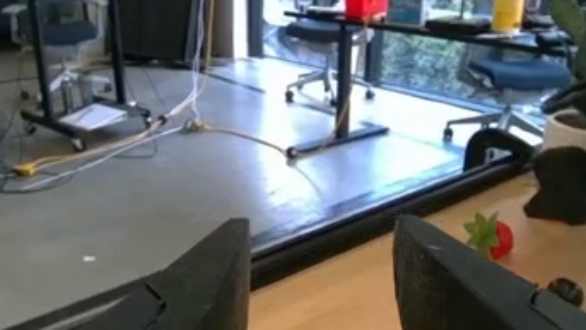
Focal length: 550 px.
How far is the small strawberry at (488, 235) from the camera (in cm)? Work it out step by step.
True size ≈ 3.9 cm
Opposite edges: (473, 221), (506, 253)
Size in pixels = √((506 − 473)² + (253 − 221)²) = 46 px
Depth = focal length × true size ÷ size in pixels = 550 × 3.9 ÷ 46 = 46.6 cm
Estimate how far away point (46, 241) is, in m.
2.135
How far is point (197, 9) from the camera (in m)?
4.525
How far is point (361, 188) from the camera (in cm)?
260.5
